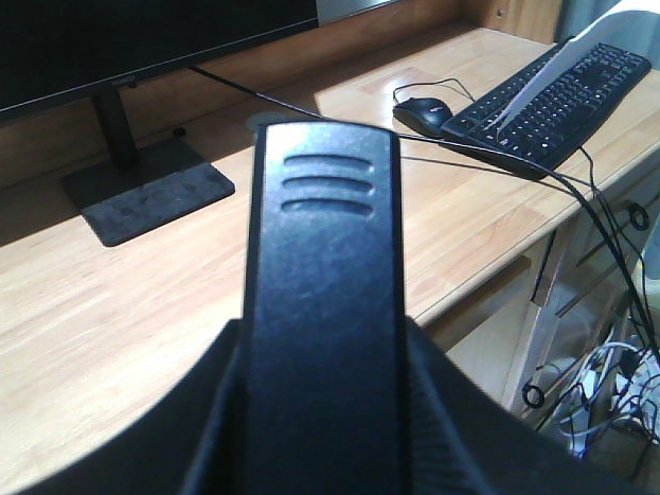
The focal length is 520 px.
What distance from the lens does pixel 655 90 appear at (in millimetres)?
868

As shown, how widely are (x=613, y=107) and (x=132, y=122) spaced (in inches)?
29.08

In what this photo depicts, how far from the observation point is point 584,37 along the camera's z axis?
41.6cm

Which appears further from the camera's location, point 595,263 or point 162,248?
point 595,263

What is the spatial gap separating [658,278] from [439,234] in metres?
1.259

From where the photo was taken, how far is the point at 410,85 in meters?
0.913

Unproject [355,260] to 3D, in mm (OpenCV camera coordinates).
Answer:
(5, 3, 105)

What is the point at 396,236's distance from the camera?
10.9cm

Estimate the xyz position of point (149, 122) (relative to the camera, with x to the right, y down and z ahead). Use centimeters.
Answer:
(-27.9, -19.3, 79.6)

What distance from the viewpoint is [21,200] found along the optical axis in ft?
2.249

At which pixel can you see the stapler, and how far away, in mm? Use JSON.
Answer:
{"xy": [323, 278], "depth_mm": 102}

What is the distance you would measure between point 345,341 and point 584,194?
2.137ft

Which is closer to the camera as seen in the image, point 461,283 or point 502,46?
point 461,283

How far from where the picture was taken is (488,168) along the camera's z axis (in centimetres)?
70.9

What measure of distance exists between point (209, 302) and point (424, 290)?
0.711 ft

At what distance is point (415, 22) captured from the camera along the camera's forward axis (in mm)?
1077

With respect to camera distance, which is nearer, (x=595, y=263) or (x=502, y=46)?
(x=595, y=263)

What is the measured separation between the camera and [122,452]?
71 mm
